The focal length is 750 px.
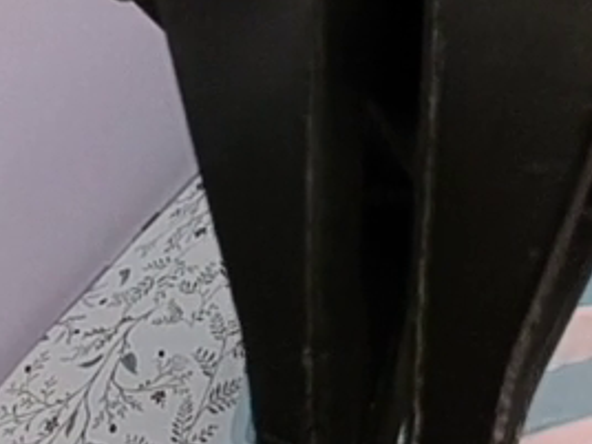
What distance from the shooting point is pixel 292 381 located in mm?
75

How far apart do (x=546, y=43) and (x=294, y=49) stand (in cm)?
2.4

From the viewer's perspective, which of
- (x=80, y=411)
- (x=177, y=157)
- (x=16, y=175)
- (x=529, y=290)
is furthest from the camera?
(x=177, y=157)

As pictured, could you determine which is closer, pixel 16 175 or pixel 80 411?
pixel 80 411

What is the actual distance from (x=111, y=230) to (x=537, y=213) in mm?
792

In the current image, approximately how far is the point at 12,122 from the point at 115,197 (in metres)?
0.160

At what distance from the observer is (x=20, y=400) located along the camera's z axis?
66.3cm

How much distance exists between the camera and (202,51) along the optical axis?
76 mm

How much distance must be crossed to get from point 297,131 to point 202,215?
747 mm

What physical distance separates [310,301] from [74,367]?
65.0 cm

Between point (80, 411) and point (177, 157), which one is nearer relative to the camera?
point (80, 411)

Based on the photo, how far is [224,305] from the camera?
67.7cm

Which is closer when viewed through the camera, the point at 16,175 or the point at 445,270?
the point at 445,270

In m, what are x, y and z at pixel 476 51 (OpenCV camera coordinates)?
(0.016, -0.015, 0.063)

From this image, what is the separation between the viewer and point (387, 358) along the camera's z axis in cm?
8.2

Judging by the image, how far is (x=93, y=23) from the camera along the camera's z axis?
0.772 m

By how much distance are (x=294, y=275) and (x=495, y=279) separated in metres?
0.020

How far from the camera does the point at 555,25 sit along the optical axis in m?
0.061

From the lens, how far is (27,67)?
71.0 centimetres

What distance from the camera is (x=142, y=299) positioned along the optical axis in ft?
2.383

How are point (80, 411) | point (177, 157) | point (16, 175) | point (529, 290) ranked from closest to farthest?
point (529, 290)
point (80, 411)
point (16, 175)
point (177, 157)

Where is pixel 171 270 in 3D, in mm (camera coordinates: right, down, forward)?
(-125, 48, 747)

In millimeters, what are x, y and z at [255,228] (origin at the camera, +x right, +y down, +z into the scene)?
(-4, 1, 75)
